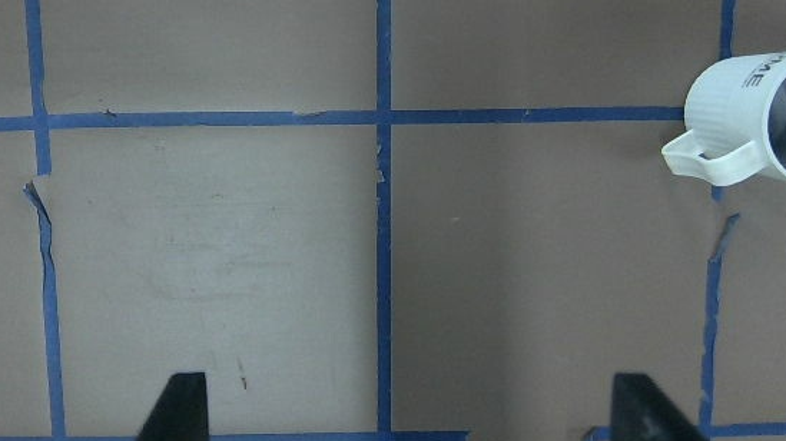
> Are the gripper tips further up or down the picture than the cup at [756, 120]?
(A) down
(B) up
A
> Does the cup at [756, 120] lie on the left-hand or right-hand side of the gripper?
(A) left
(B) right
B
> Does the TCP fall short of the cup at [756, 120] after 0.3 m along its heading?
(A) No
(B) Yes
A
